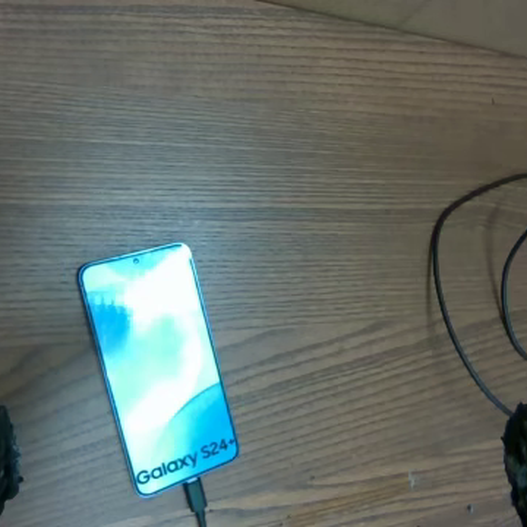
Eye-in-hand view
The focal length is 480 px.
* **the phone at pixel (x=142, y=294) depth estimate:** 31.5 centimetres
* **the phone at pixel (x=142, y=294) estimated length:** 15.5 centimetres
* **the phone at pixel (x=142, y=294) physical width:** 7.3 centimetres
